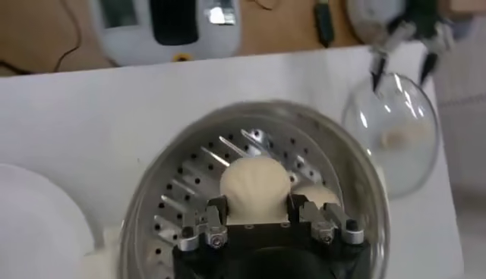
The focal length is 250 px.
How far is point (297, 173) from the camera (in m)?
0.334
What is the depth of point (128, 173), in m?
0.416
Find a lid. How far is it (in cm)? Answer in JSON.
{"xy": [390, 120], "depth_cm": 56.9}
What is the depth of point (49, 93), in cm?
37.9
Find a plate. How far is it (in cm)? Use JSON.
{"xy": [46, 236], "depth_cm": 37.1}
